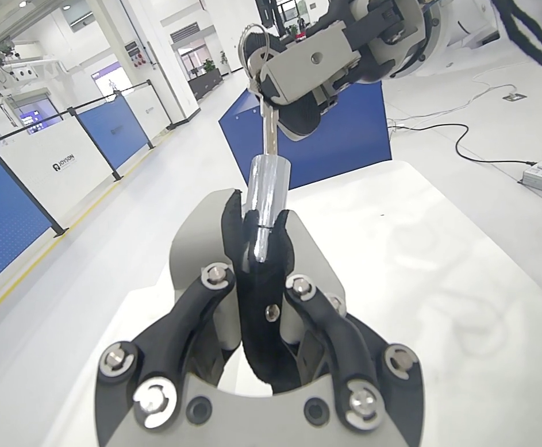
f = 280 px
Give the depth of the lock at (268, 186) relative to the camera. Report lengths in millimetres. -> ~131 millimetres
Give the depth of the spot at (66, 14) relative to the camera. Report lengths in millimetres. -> ~5436 millimetres
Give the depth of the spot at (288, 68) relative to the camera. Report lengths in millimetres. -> ~129 millimetres
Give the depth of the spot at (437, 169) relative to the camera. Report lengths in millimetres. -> ~1654 millimetres
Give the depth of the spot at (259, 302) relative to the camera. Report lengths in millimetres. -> ~115 millimetres
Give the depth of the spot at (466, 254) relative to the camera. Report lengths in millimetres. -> ~383 millimetres
